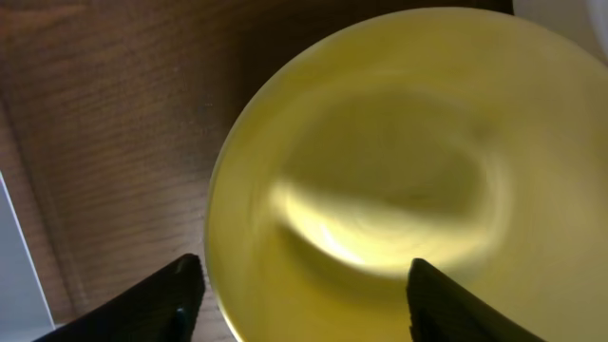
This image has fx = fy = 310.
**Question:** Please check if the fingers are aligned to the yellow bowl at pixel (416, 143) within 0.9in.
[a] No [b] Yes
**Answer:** [a] No

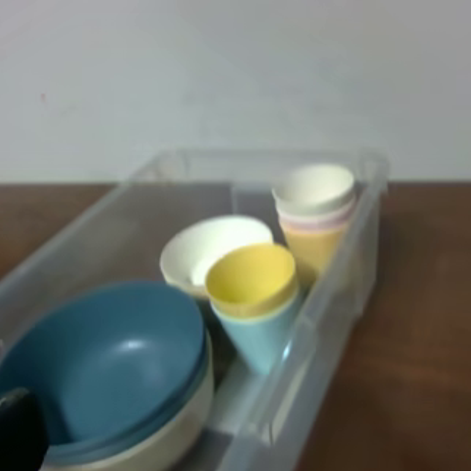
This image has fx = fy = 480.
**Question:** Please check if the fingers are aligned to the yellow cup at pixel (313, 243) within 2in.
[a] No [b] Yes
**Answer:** [a] No

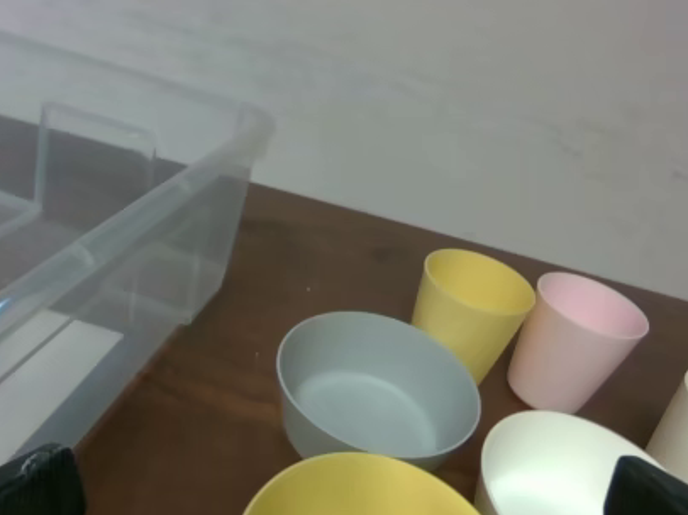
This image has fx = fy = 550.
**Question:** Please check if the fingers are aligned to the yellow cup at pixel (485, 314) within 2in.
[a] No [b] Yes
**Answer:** [a] No

